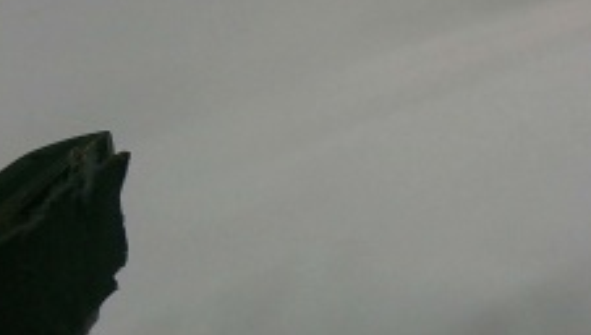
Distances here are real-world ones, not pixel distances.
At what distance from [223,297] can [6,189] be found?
13.2 cm

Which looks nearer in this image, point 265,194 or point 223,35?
point 265,194

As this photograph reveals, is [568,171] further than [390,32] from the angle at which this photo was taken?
No

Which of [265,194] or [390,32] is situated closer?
[265,194]

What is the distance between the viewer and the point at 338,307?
19.2cm

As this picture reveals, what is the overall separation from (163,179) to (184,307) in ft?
0.201

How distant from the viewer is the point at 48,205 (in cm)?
7.3

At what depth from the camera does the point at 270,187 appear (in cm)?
23.0

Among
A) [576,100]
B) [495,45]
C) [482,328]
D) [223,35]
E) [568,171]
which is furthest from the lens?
[223,35]

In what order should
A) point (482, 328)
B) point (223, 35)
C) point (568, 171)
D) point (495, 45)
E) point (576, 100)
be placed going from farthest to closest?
point (223, 35)
point (495, 45)
point (576, 100)
point (568, 171)
point (482, 328)

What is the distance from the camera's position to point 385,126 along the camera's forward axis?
244 millimetres

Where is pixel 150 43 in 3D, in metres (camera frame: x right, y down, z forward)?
(-0.076, -0.066, 0.307)

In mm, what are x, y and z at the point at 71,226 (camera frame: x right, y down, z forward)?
(-29, 8, 77)

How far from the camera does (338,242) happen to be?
8.22 inches

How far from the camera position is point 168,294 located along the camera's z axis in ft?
0.668

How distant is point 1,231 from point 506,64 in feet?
0.800

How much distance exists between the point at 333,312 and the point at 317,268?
0.059 ft

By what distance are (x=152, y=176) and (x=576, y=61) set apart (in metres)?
0.201

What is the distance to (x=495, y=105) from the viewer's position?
245mm

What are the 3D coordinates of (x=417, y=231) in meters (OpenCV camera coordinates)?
(0.045, 0.023, 0.207)

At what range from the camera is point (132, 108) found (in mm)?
273

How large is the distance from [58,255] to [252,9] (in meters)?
0.263

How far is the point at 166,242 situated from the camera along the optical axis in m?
0.219
